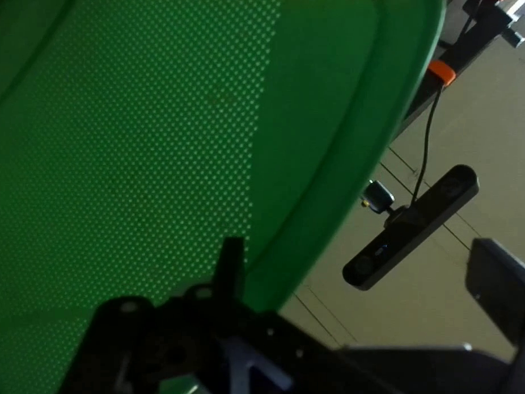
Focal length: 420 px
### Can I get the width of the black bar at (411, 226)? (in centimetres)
~4.2 centimetres.

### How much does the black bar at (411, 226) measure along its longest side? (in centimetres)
~17.0 centimetres.

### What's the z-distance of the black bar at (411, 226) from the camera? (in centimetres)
~42.9 centimetres.

